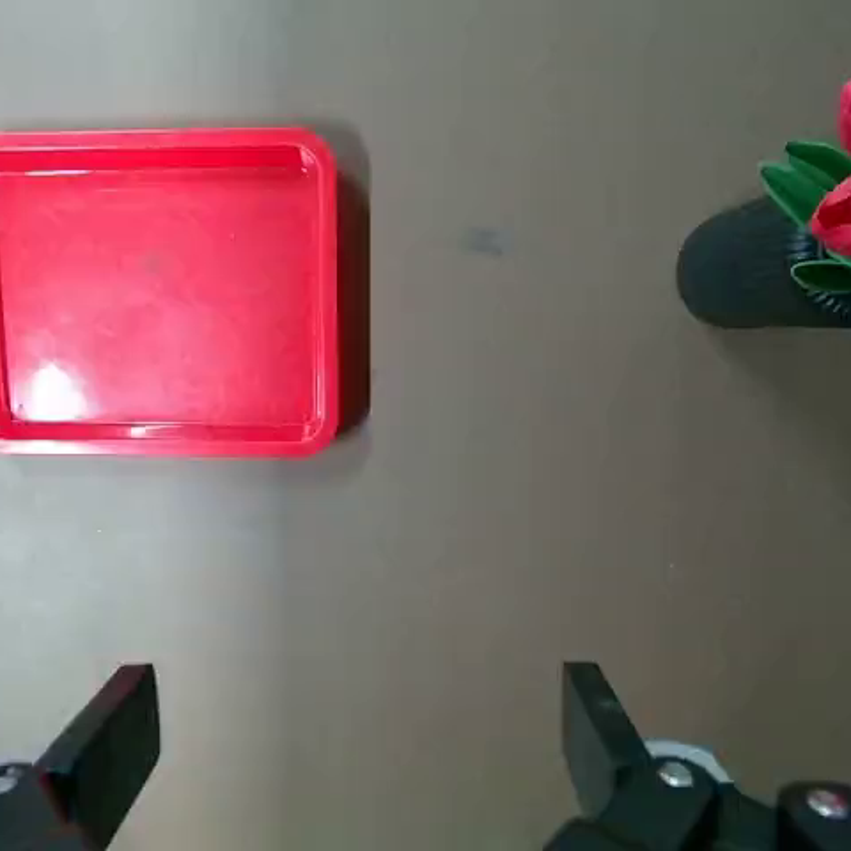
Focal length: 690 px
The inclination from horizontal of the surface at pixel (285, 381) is 0°.
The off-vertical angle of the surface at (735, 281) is 1°.
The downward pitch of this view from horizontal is 82°.
